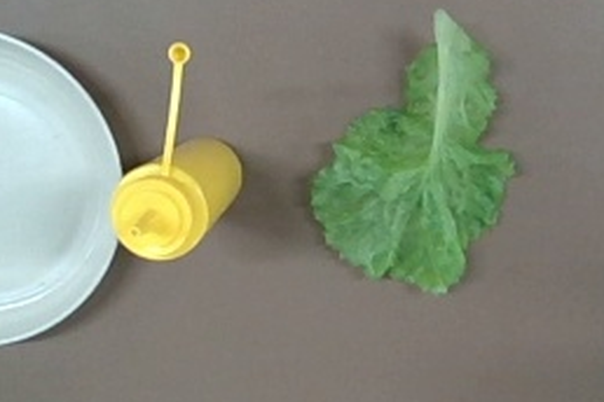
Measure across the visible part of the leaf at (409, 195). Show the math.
Physical size: about 13.9 cm
Endpoints: (355, 265), (493, 88)
Apparent size = sqrt((493 - 355)^2 + (265 - 88)^2) = 224 px
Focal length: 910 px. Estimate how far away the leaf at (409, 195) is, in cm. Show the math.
Distance from the camera = focal length * physical size / apparent size = 910 * 13.9 / 224 = 56.5 cm
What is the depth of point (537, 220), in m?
0.582
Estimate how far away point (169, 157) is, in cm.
43.1
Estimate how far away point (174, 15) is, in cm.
55.7
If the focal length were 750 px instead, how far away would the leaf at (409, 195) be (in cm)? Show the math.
Distance from the camera = focal length * physical size / apparent size = 750 * 13.9 / 224 = 46.5 cm
